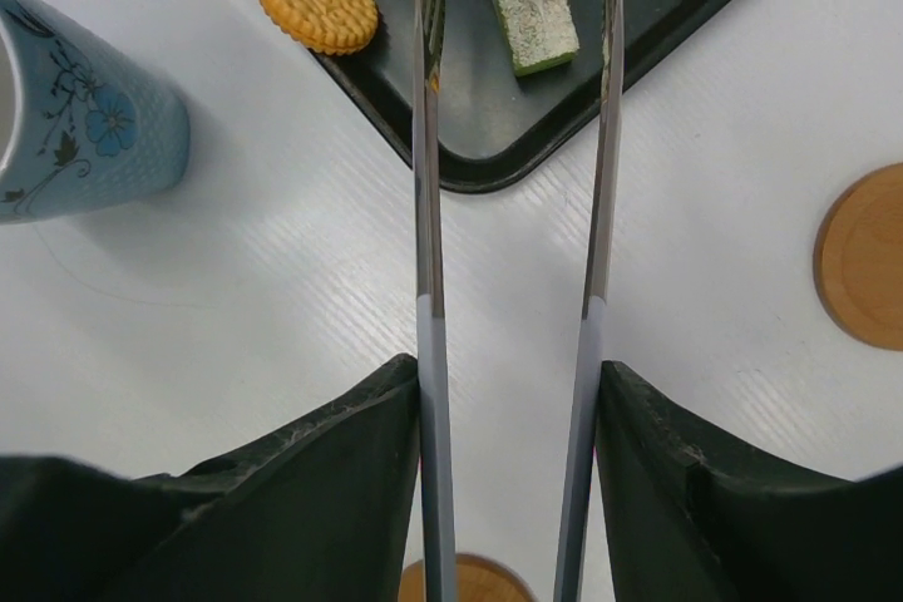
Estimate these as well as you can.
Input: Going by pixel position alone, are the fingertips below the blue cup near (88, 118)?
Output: yes
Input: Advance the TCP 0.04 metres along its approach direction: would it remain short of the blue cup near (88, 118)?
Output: yes
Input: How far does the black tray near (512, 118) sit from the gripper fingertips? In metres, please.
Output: 0.143 metres
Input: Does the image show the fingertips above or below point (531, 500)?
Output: above
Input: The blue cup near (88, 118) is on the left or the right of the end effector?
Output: left
